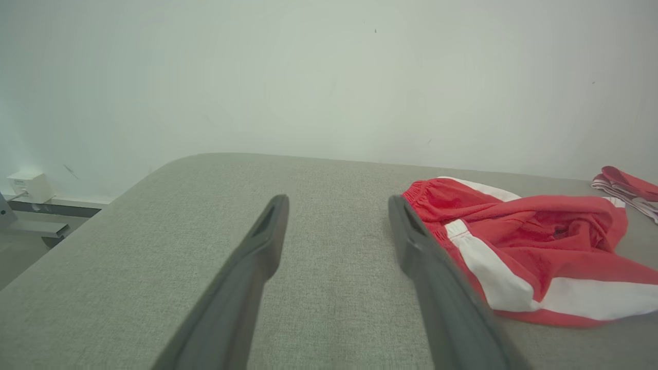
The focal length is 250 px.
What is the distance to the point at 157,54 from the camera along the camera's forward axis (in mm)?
581

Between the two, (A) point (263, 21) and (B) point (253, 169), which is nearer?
(B) point (253, 169)

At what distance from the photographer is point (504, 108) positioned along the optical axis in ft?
2.051

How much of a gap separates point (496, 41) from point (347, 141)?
0.415 meters

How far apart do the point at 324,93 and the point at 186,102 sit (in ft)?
1.173

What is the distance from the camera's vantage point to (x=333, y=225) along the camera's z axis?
0.305m

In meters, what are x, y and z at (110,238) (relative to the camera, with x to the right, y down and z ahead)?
(-0.256, 0.050, 0.281)

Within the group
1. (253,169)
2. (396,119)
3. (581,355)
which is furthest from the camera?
(396,119)

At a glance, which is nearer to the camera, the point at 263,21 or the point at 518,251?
the point at 518,251

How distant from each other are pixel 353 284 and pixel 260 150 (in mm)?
542

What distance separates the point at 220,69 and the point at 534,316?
72.5cm

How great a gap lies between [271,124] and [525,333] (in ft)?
2.087

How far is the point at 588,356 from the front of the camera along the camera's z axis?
19.4cm

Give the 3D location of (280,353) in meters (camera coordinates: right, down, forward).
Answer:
(-0.038, 0.122, 0.189)

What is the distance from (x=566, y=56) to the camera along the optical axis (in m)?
0.564

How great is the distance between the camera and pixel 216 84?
61.3cm

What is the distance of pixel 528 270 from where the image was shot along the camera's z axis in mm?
234

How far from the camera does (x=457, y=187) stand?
320 mm

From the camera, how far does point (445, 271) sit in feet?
0.235

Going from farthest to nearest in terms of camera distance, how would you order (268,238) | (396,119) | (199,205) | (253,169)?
(396,119) > (253,169) > (199,205) > (268,238)

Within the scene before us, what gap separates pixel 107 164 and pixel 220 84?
45.1 cm

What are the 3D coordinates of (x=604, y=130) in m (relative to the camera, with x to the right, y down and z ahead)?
(0.764, -0.183, 0.643)

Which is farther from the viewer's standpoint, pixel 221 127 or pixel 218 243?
pixel 221 127
